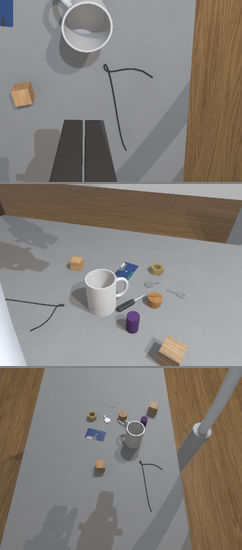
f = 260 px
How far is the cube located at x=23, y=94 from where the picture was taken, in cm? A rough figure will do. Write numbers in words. forty-seven centimetres
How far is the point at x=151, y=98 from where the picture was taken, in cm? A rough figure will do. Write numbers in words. fifty-six centimetres
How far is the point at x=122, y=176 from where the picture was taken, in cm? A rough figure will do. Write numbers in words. sixty-five centimetres
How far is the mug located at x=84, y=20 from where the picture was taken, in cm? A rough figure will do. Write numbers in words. forty-six centimetres
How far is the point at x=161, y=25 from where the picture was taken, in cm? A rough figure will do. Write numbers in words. forty-nine centimetres
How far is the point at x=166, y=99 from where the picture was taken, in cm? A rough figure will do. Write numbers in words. fifty-seven centimetres
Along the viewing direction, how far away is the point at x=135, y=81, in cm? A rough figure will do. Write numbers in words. fifty-three centimetres
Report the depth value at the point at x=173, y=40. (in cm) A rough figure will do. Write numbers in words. fifty-one centimetres
